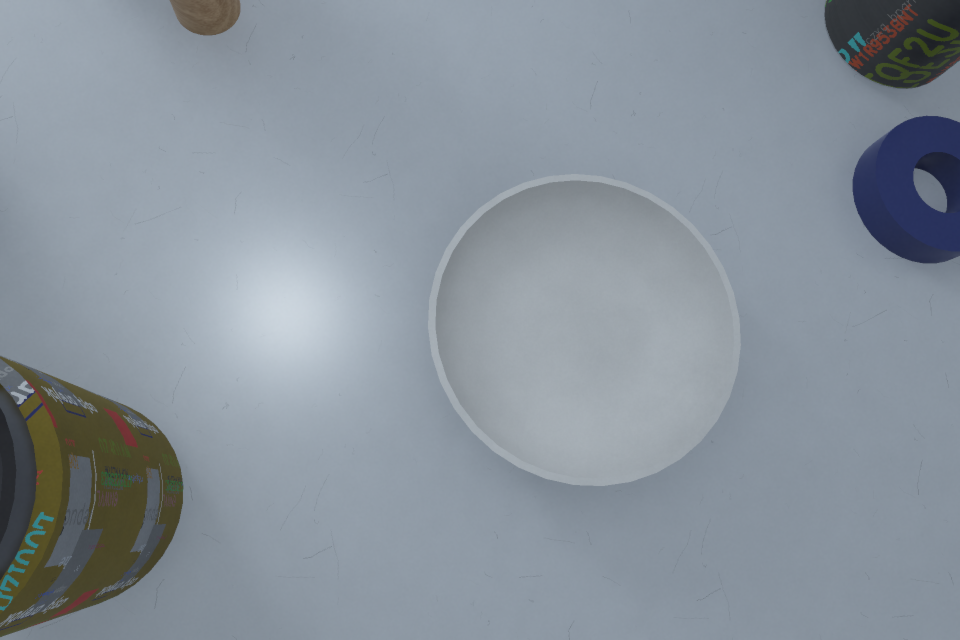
> What is the distance between the camera and the bowl located at [584, 330]?
35 centimeters
> Tell me the distance between the camera and pixel [551, 430].
34 centimeters
> At what distance from the camera does pixel [428, 249] appear?
36 centimeters
> What's the distance from my viewpoint to pixel [521, 618]?
32 centimeters
> depth from camera for pixel [447, 306]
33 centimeters
